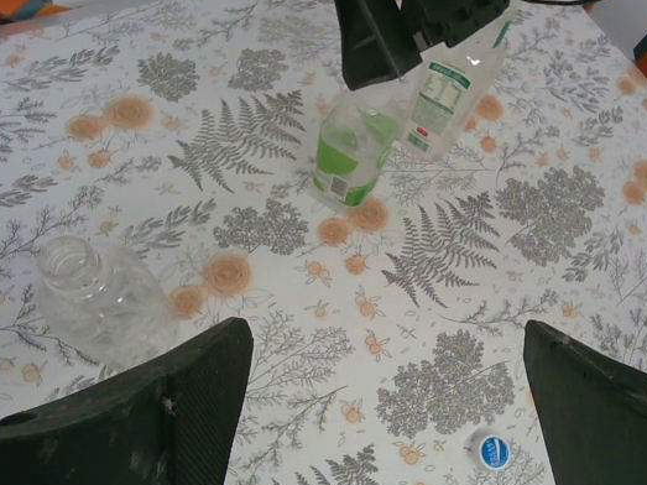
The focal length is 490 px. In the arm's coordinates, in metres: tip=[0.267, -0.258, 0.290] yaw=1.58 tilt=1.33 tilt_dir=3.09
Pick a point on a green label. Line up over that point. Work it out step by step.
Green label: pixel (442, 90)
Going straight down, the gripper lands at: (310, 435)
Gap right in the picture ≈ 0.091 m
Gap up in the picture ≈ 0.288 m
Picture right, in the arm's axes = (cos(yaw), sin(yaw)) = (cos(1.58), sin(1.58)) = (-0.009, 1.000)
Picture up, in the arm's axes = (-sin(yaw), cos(yaw)) = (-1.000, -0.009)
Move = gap right × picture right + gap up × picture up = 0.091 × (-0.009, 1.000) + 0.288 × (-1.000, -0.009) = (-0.289, 0.088) m
Target = tip + move = (0.267, -0.258) + (-0.289, 0.088) = (-0.022, -0.170) m
Distance to move = √((-0.289)² + 0.088²) = 0.302 m
Lined up already (within 0.02 m)? 0.302 ≥ 0.02, so no
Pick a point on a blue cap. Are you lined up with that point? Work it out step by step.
Blue cap: pixel (491, 453)
Going straight down, the gripper lands at: (310, 435)
Gap right in the picture ≈ 0.152 m
Gap up in the picture ≈ -0.011 m
Picture right, in the arm's axes = (cos(yaw), sin(yaw)) = (cos(1.58), sin(1.58)) = (-0.009, 1.000)
Picture up, in the arm's axes = (-sin(yaw), cos(yaw)) = (-1.000, -0.009)
Move = gap right × picture right + gap up × picture up = 0.152 × (-0.009, 1.000) + (-0.011) × (-1.000, -0.009) = (0.010, 0.152) m
Target = tip + move = (0.267, -0.258) + (0.010, 0.152) = (0.277, -0.106) m
Distance to move = √(0.010² + 0.152²) = 0.152 m
Lined up (within 0.02 m)? 0.152 ≥ 0.02, so no
